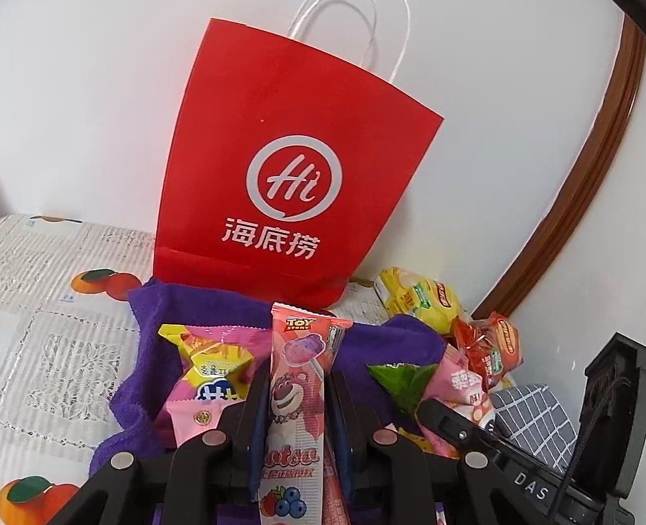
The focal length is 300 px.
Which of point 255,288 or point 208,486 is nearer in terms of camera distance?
point 208,486

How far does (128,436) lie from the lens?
0.119m

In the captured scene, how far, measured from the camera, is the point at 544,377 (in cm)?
50.4

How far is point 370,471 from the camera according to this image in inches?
2.58

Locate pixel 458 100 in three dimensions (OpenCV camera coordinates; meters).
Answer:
(0.197, -0.237, 0.361)

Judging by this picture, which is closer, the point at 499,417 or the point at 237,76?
the point at 237,76

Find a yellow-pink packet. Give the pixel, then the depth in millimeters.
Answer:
[209, 370], 172 millimeters

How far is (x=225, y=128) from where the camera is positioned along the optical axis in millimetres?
220

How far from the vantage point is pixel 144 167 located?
0.318m

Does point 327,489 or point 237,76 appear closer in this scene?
point 327,489

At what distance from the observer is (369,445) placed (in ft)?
0.234

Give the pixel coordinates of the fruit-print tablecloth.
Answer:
(7, 316)

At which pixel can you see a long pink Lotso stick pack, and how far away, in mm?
(295, 429), 88 mm

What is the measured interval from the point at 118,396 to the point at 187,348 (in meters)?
0.064

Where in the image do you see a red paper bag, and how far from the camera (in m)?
(288, 168), 0.254 m

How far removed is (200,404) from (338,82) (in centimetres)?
25.9

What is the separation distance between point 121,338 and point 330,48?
1.239ft

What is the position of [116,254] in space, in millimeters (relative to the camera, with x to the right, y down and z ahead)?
(-248, -17, 306)

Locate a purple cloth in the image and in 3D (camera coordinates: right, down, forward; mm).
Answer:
(145,394), at (-117, 85, 161)

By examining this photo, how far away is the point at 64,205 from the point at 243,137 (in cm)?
29.4

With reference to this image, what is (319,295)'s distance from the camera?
0.360 m

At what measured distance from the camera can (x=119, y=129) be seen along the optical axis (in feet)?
0.914
